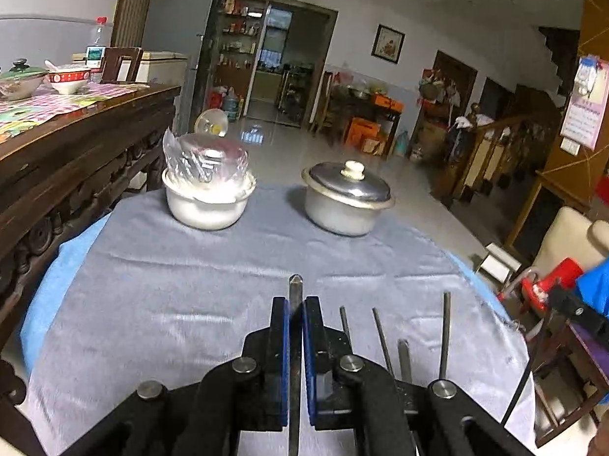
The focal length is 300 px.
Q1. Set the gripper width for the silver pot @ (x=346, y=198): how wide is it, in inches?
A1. Around 7.5 in.

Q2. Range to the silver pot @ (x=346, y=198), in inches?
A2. Around 23.3 in.

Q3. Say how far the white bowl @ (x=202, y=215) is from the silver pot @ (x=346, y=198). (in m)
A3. Around 0.281 m.

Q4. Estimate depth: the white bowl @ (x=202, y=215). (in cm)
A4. Around 52.0 cm.

